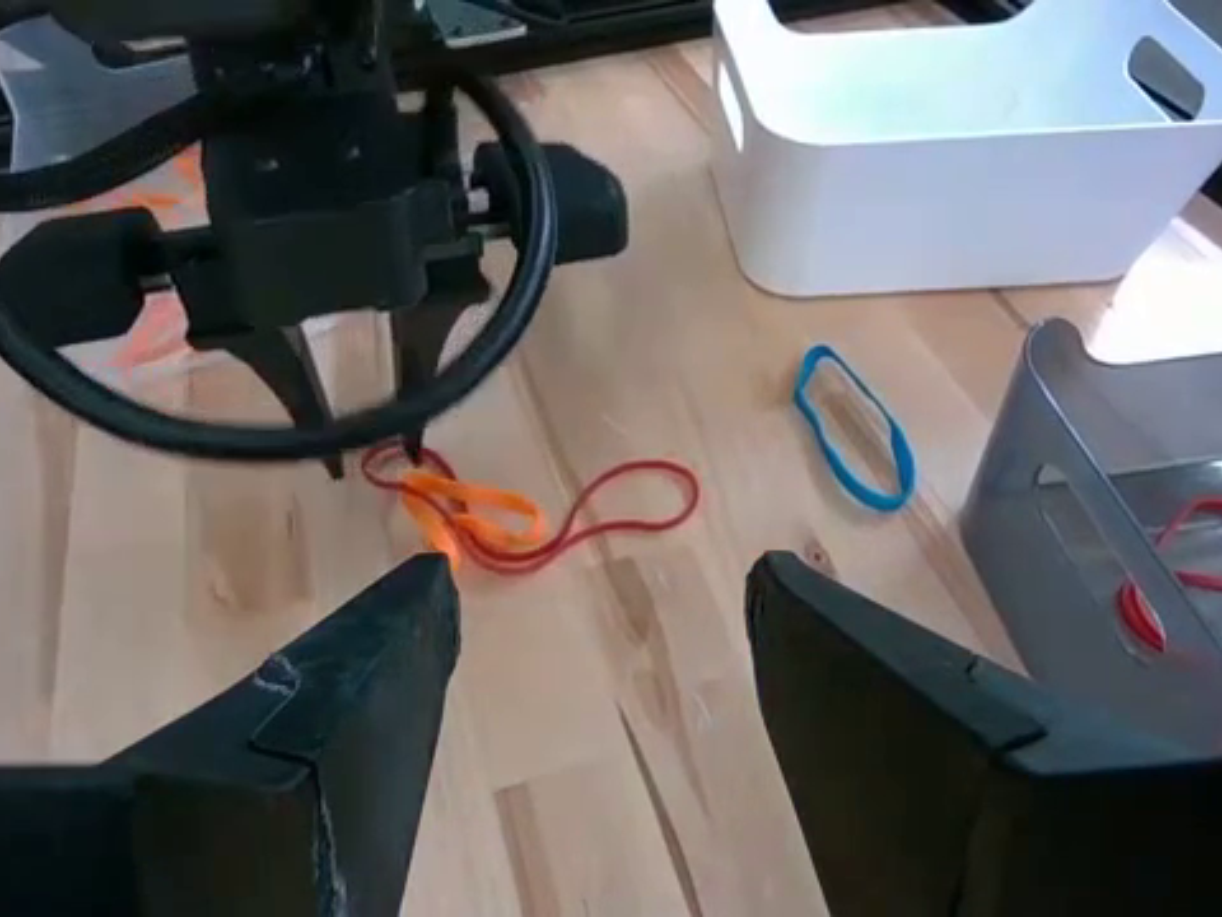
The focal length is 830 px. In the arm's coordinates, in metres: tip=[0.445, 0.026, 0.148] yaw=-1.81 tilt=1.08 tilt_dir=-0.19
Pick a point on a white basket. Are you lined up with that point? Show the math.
White basket: at (950, 156)
Going straight down, the gripper lands at: (618, 891)
Error right in the picture ≈ 0.137 m
Error up in the picture ≈ 0.230 m
Picture right, in the arm's axes = (cos(yaw), sin(yaw)) = (cos(-1.81), sin(-1.81)) = (-0.237, -0.972)
Picture up, in the arm's axes = (-sin(yaw), cos(yaw)) = (0.972, -0.237)
Move = error right * picture right + error up * picture up = 0.137 * (-0.237, -0.972) + 0.230 * (0.972, -0.237) = (0.191, -0.188) m
Target = tip + move = (0.445, 0.026) + (0.191, -0.188) = (0.636, -0.162) m
Length of the move = sqrt(0.191^2 + (-0.188)^2) = 0.268 m
Lined up (within 0.02 m)? 0.268 >= 0.02, so no
